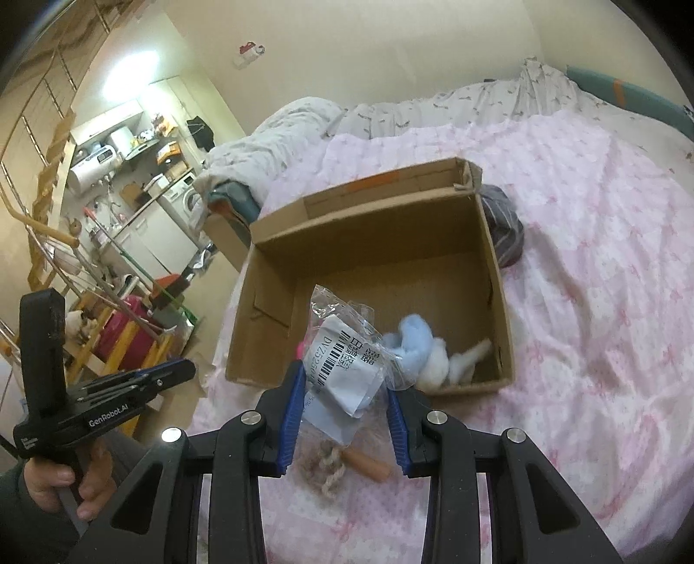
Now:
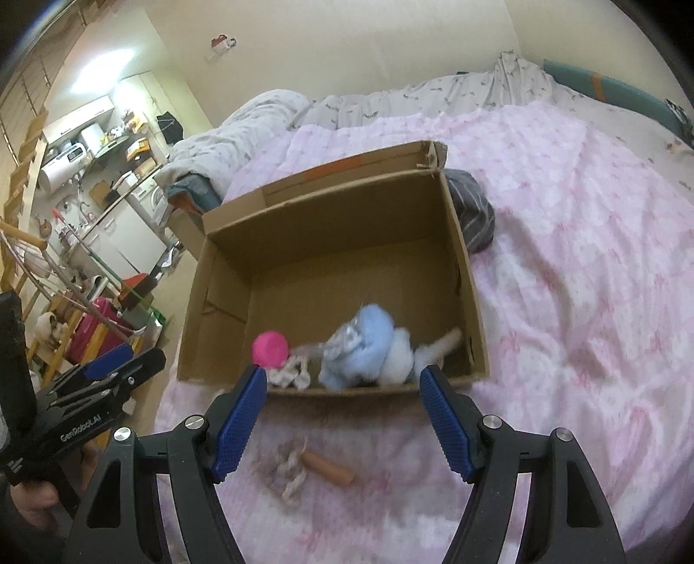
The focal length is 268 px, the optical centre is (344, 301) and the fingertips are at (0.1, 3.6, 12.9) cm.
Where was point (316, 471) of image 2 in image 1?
[354, 466]
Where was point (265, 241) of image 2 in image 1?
[311, 252]
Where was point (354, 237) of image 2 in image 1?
[395, 250]
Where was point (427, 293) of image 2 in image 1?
[461, 305]
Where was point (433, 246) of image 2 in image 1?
[468, 261]
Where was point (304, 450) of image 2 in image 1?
[346, 446]
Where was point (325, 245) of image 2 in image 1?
[367, 257]
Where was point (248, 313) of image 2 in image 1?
[291, 318]
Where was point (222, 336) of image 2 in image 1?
[267, 339]
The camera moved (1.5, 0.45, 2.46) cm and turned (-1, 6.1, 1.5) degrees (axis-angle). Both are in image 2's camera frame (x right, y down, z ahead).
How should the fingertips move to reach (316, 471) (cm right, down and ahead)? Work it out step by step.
Match in image 1: (354, 466)
Lens distortion: too large to triangulate
Depth ≈ 19.7 cm
Right of the camera ≈ -2.4 cm
Down from the camera ≈ 14.8 cm
Offset = (right, down, depth) - fingertips = (-2.4, 14.8, 19.7) - (0.1, 3.6, 12.9) = (-2.5, 11.2, 6.8) cm
Would closing now pinch that exact spot? no
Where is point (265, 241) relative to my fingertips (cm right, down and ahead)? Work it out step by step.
Match in image 1: (311, 252)
Lens distortion: too large to triangulate
Depth ≈ 31.6 cm
Right of the camera ≈ -9.8 cm
Down from the camera ≈ -7.4 cm
Offset = (right, down, depth) - fingertips = (-9.8, -7.4, 31.6) - (0.1, 3.6, 12.9) = (-9.9, -11.0, 18.7) cm
Would closing now pinch that exact spot? no
